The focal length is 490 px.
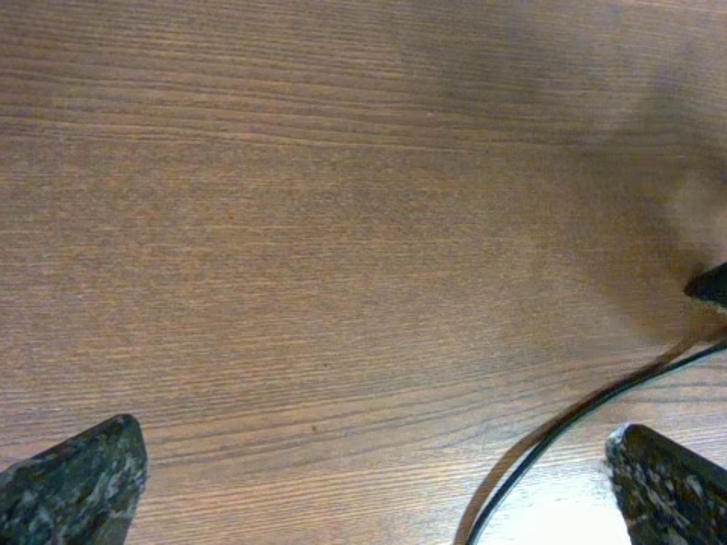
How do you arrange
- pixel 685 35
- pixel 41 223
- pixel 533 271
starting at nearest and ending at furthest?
1. pixel 41 223
2. pixel 533 271
3. pixel 685 35

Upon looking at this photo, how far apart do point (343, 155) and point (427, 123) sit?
0.055 metres

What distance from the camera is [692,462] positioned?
74mm

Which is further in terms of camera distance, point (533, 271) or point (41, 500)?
point (533, 271)

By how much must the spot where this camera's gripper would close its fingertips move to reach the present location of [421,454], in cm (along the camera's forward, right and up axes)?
(17.6, 2.8, -6.7)

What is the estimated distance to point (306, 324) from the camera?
0.265m

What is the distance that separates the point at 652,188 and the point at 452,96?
0.149 m

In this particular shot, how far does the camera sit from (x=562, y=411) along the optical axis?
0.950 feet

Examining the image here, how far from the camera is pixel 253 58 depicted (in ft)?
0.888

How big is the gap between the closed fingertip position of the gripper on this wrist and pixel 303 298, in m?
0.175

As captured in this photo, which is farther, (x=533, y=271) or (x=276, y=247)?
(x=533, y=271)

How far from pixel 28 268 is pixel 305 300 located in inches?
5.20

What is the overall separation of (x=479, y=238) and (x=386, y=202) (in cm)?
5.9

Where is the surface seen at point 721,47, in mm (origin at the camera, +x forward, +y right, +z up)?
(336, 257, 162)

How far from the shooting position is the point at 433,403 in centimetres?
27.5

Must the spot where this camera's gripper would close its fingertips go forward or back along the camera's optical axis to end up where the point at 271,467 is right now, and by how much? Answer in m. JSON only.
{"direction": "forward", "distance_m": 0.161}

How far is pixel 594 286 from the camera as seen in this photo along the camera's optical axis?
300 mm

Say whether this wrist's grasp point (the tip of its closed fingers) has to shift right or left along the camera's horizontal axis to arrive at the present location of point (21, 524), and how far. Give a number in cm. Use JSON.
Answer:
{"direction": "left", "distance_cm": 4.8}

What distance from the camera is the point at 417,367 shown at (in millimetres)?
275

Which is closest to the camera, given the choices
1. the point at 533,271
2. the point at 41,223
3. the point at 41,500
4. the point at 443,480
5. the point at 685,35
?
the point at 41,500

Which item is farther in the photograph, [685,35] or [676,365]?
[685,35]

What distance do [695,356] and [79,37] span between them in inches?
15.99

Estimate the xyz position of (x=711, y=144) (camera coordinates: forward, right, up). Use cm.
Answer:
(32.7, 24.3, 8.9)

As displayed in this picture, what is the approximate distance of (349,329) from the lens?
0.882 ft

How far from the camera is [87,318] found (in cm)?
24.5

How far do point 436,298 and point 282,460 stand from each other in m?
0.120

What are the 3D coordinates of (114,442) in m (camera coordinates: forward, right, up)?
(0.085, -0.042, -0.029)
